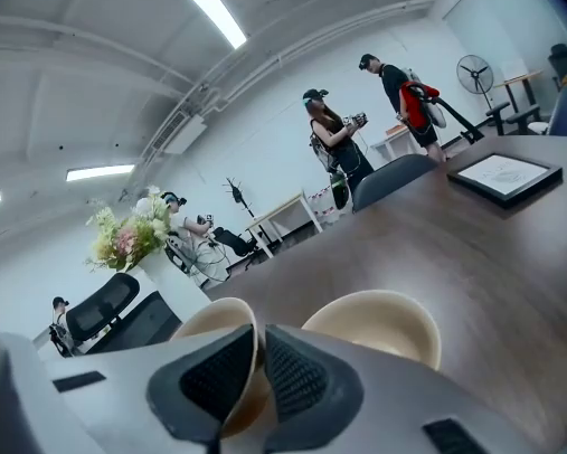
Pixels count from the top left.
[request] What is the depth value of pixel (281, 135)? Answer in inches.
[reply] ~111.9 inches
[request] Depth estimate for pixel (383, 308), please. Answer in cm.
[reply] ~13.3 centimetres
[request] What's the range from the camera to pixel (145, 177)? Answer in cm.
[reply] ~330.8 centimetres
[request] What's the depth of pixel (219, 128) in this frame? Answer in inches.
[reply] ~114.4 inches
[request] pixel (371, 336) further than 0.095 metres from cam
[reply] Yep
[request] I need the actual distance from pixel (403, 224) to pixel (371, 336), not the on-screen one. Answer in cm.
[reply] ~23.3 centimetres
